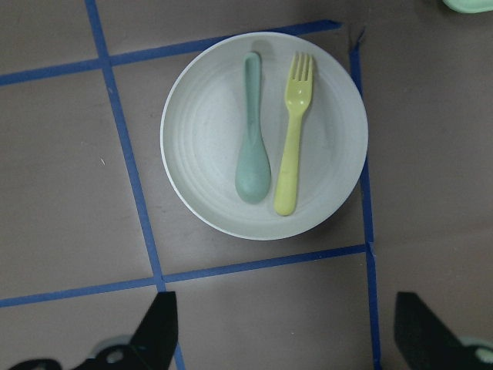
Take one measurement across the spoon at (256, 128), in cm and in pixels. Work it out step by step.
Actual size ~ 13.8 cm
Opposite edges: (251, 203), (261, 66)
Size in the image = sqrt((261 - 251)**2 + (203 - 66)**2) = 137 px
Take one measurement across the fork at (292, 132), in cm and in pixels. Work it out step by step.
Actual size ~ 16.0 cm
Opposite edges: (281, 214), (304, 54)
Size in the image = sqrt((304 - 281)**2 + (214 - 54)**2) = 162 px
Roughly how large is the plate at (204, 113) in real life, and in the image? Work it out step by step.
Actual size ~ 20.2 cm
Opposite edges: (263, 32), (263, 239)
Size in the image = 239 - 32 = 207 px
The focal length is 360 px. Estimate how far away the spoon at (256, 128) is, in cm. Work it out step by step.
Distance from the camera = focal length * actual size / size in the image = 360 * 13.8 / 137 = 36.3 cm
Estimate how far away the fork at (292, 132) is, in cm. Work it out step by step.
Distance from the camera = focal length * actual size / size in the image = 360 * 16.0 / 162 = 35.6 cm
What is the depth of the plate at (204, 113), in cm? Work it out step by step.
Distance from the camera = focal length * actual size / size in the image = 360 * 20.2 / 207 = 35.1 cm
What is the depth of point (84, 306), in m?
0.40
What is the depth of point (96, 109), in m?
0.35
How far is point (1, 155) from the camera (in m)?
0.36
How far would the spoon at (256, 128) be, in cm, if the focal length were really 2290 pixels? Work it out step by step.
Distance from the camera = focal length * actual size / size in the image = 2290 * 13.8 / 137 = 230.7 cm
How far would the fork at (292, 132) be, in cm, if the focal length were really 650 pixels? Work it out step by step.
Distance from the camera = focal length * actual size / size in the image = 650 * 16.0 / 162 = 64.2 cm
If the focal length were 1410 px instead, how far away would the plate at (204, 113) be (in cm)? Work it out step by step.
Distance from the camera = focal length * actual size / size in the image = 1410 * 20.2 / 207 = 137.6 cm
